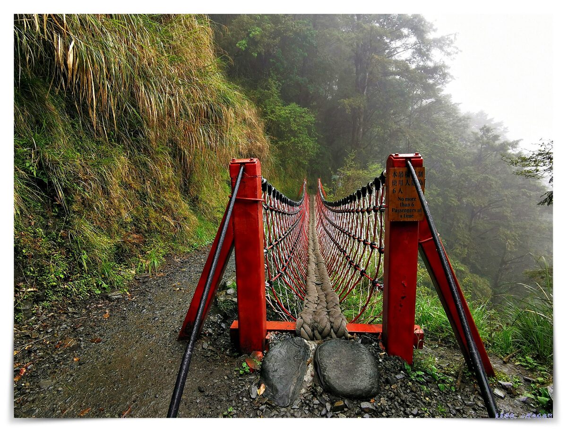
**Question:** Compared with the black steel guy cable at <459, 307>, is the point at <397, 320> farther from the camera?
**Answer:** Yes.

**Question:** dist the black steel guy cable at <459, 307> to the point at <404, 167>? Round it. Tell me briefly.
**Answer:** Just about 1.2 metres.

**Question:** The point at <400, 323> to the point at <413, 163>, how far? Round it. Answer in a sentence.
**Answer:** My estimate is 1.4 metres.

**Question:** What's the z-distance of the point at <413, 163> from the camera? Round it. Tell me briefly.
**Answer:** 2.4 metres.

